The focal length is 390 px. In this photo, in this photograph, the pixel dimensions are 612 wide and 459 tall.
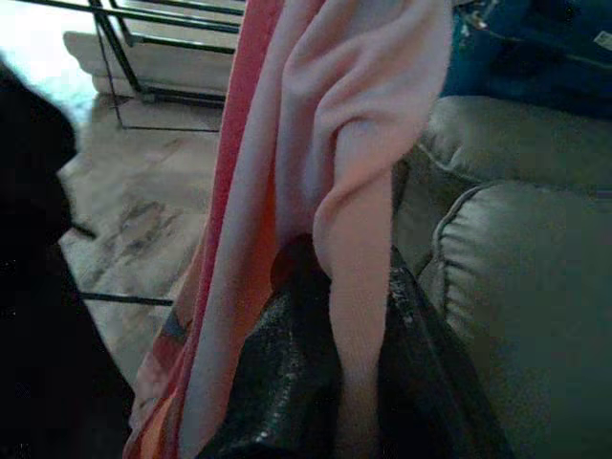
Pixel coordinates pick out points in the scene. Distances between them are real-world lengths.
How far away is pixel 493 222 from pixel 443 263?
52 millimetres

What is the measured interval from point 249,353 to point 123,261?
91.7cm

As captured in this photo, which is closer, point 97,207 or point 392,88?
point 392,88

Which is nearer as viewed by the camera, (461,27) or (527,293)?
(527,293)

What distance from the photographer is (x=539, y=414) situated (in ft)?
0.797

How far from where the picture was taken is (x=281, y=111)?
3.06 inches

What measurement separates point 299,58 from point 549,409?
0.273 m

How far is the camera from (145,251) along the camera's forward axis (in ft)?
2.971

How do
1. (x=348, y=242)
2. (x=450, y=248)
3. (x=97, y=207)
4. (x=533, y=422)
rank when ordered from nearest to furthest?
(x=348, y=242) → (x=533, y=422) → (x=450, y=248) → (x=97, y=207)

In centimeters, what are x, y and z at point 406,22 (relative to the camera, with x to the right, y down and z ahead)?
(1.7, -3.3, 6.3)

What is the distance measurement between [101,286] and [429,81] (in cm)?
91.3

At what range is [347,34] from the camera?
0.227 ft

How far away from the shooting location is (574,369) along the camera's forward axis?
0.237m

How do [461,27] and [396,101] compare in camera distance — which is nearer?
[396,101]

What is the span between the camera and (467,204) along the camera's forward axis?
1.084 ft

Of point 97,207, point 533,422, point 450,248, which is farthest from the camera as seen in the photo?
point 97,207

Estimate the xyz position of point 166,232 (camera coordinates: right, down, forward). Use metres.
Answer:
(-0.339, 0.022, 0.947)

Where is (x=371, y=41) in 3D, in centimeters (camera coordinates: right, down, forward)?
(1.1, -3.1, 6.5)

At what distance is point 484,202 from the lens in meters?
0.316

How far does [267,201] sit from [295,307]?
32 millimetres

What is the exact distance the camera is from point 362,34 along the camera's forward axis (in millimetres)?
67

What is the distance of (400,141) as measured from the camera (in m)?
0.060

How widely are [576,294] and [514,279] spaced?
0.117 ft
